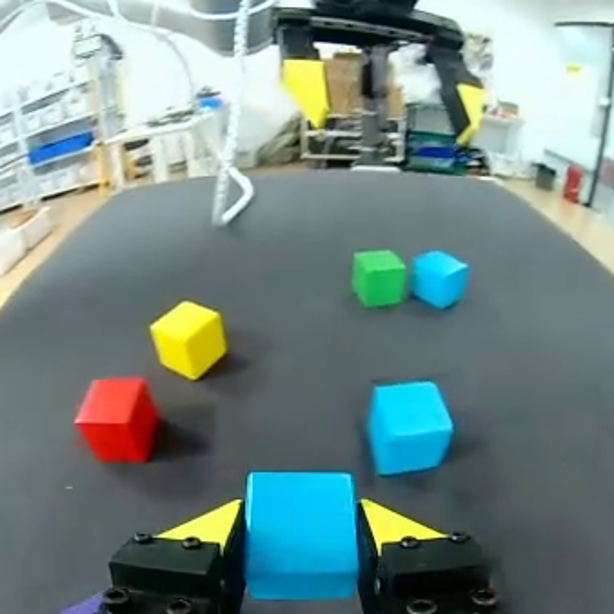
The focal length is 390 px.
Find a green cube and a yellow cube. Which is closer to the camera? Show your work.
Green cube: at (378, 271), depth ≈ 26.0 cm
Yellow cube: at (188, 335), depth ≈ 20.2 cm
Depths: 20.2 < 26.0
Closer: yellow cube
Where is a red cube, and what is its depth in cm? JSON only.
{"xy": [115, 420], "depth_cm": 15.6}
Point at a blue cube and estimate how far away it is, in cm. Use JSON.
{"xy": [300, 514], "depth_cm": 9.4}
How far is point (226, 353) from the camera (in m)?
0.237
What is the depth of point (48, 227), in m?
2.560
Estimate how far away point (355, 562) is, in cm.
8.4
